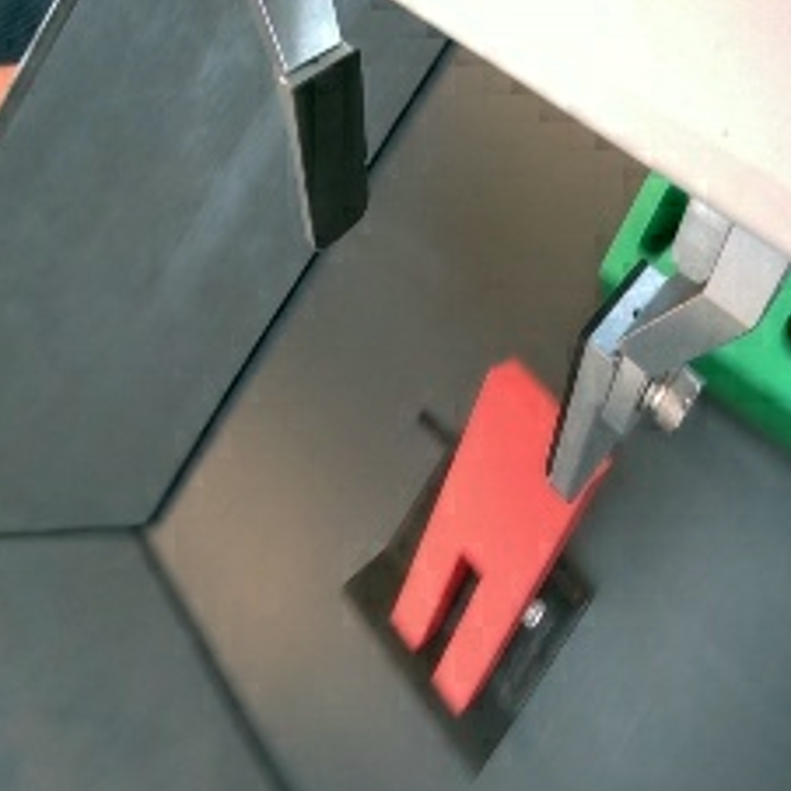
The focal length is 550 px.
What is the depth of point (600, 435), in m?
0.127
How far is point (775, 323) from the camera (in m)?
0.283
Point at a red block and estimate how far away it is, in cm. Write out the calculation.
Position in the image: (498, 516)
Edge pixels: (435, 510), (548, 572)
Size in pixels = √((548 - 435)² + (572 - 510)²) = 129 px
Real size ≈ 6.9 cm
Distance from the camera = focal length · real size / size in pixels = 550 · 6.9 / 129 = 29.4 cm
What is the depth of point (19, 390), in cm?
41.4
